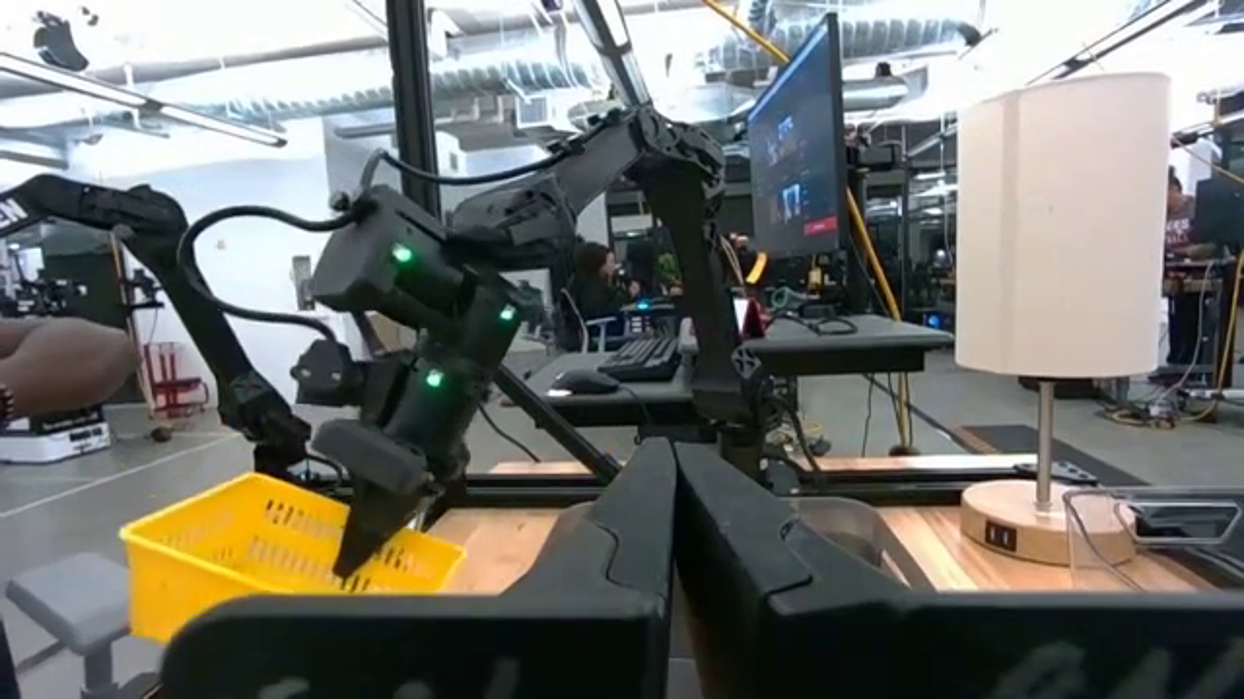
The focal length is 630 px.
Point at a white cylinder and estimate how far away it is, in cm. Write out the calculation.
Position in the image: (1064, 142)
Edge pixels: (1059, 375), (1065, 80)
Span in the image = sqrt((1065 - 1059)^2 + (375 - 80)^2) = 295 px
Real span: about 23.8 cm
Depth = focal length * real span / span in the image = 630 * 23.8 / 295 = 50.8 cm
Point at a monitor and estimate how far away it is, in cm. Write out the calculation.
Position in the image: (797, 146)
Edge pixels: (792, 59), (801, 252)
Span in the image = sqrt((801 - 792)^2 + (252 - 59)^2) = 193 px
Real span: about 35.8 cm
Depth = focal length * real span / span in the image = 630 * 35.8 / 193 = 116.9 cm
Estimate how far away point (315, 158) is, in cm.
529.8
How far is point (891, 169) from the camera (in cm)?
136.3
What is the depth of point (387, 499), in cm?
39.4
